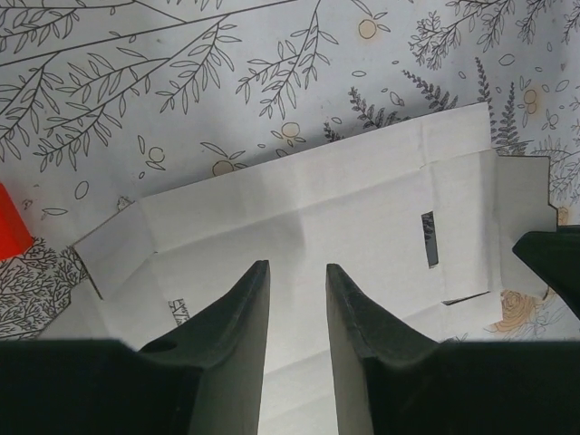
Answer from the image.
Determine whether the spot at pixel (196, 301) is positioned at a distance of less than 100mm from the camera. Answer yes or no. no
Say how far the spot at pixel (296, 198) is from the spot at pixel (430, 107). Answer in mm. It comes to 82mm.
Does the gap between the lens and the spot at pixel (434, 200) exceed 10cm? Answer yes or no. yes
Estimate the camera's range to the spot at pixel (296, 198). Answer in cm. Maybe 17.0cm.
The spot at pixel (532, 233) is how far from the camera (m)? Somewhere near 0.170m.
